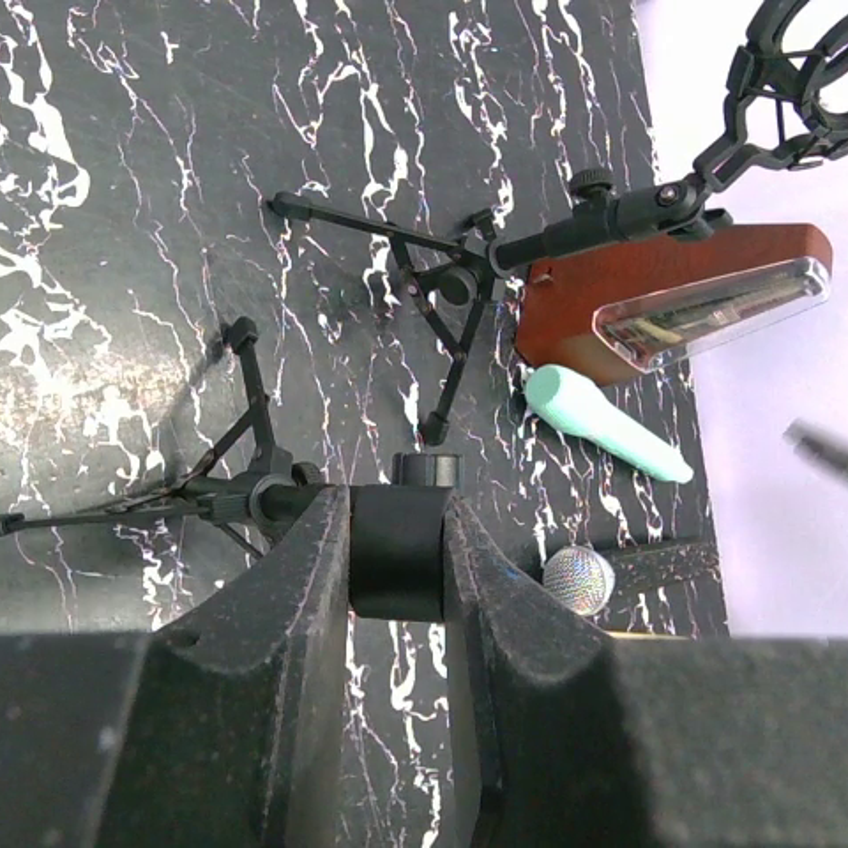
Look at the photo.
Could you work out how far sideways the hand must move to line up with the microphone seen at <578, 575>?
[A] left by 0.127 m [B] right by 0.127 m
B
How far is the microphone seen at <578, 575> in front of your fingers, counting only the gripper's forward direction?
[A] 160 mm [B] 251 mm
A
